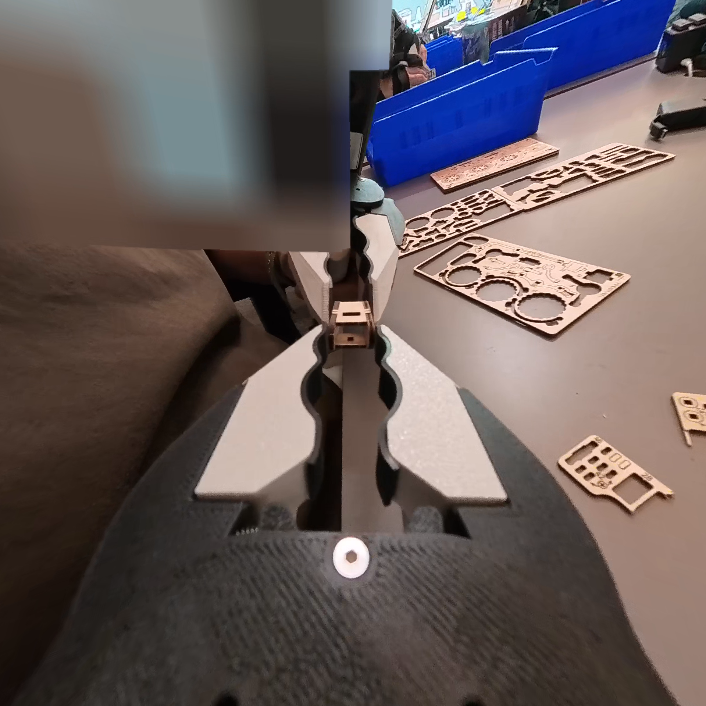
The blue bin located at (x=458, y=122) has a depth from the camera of 481 mm.
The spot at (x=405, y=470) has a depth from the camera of 69 mm.
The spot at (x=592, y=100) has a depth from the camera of 533 mm.
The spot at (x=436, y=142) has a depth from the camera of 501 mm.
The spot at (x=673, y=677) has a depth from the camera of 108 mm.
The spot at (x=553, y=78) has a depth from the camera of 642 mm.
